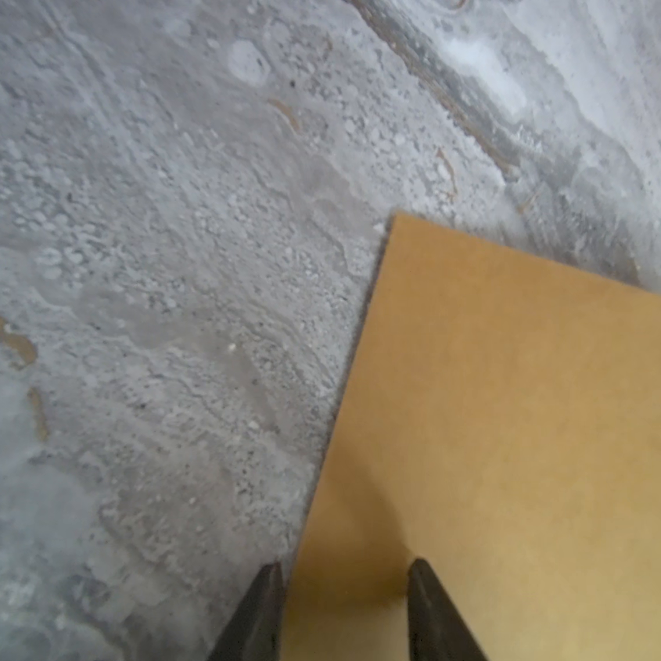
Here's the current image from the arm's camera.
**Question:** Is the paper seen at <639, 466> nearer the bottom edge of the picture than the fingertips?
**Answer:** No.

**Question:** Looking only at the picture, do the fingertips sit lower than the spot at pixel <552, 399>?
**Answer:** Yes.

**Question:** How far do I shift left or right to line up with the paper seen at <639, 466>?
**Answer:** 8.7 cm to the right, roughly.

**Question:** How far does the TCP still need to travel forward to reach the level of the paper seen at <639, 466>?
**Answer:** 2.7 cm.

